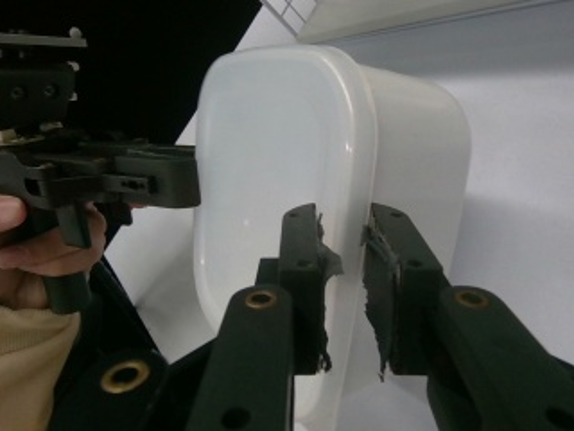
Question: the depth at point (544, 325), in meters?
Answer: Roughly 0.136 meters.

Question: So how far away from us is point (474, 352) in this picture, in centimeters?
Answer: Roughly 5.4 centimeters.

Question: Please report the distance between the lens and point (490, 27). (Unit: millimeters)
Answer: Roughly 218 millimeters.

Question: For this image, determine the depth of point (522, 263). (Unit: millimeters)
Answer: Roughly 151 millimeters.

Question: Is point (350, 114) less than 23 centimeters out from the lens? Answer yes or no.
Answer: Yes.

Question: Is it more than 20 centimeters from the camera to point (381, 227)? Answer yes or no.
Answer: No.

